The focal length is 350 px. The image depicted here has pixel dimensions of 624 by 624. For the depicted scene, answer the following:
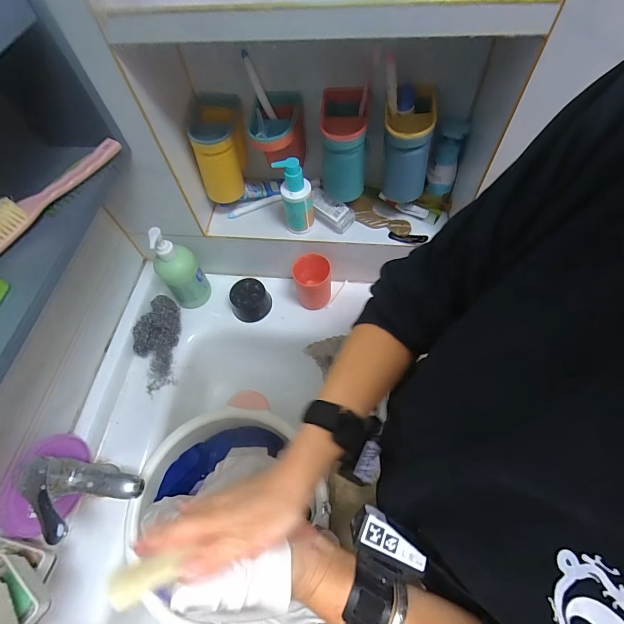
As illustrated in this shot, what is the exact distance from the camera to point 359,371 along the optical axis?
343 millimetres

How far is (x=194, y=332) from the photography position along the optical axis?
2.169ft

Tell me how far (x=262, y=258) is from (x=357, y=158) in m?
0.271

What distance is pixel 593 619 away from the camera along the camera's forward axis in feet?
0.575

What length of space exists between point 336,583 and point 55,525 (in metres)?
0.311

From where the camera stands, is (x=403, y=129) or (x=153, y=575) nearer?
(x=153, y=575)

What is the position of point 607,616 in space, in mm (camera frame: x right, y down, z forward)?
(144, 149, 169)

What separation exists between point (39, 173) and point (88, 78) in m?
0.171

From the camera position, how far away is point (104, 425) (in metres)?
0.575

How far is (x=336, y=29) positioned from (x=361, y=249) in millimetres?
329

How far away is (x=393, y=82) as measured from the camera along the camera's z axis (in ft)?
1.526

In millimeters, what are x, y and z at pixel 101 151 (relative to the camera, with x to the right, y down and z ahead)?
(-259, -198, 426)

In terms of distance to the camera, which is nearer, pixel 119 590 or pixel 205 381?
pixel 119 590

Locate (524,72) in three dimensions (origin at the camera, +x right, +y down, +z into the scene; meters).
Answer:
(0.273, -0.307, 0.444)

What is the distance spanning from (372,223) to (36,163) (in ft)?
1.640

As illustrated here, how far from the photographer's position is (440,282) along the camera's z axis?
309 mm

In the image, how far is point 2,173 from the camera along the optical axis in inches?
18.26

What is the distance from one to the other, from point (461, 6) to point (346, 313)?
45.5cm

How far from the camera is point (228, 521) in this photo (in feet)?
0.941

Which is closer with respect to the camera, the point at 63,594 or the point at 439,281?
the point at 439,281

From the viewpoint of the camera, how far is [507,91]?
464 millimetres

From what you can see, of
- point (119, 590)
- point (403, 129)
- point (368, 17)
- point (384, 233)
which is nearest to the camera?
point (119, 590)

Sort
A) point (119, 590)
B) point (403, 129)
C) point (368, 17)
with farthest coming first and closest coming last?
point (403, 129) > point (368, 17) > point (119, 590)
